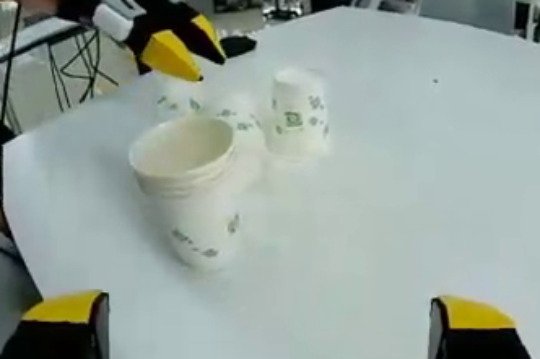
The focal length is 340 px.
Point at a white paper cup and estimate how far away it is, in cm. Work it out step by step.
Position in the image: (184, 160)
Edge pixels: (171, 122), (228, 260)
Apparent span = √((228 - 171)² + (260 - 122)²) = 149 px
Actual span ≈ 11.2 cm
Distance = focal length · actual span / apparent span = 340 · 11.2 / 149 = 25.6 cm
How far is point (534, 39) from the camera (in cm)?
198.7
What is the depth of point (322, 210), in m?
0.300
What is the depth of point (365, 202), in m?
0.303
